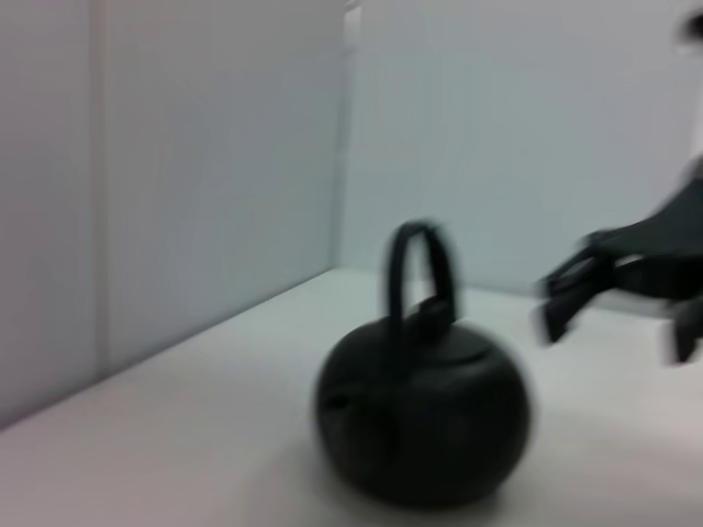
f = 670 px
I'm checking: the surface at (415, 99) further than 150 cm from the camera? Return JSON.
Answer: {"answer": false}
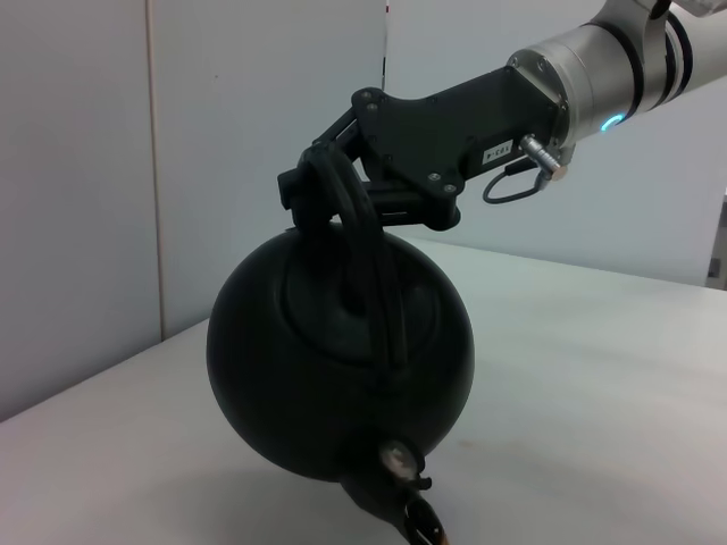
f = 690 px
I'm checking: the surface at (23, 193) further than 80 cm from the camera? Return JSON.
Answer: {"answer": false}
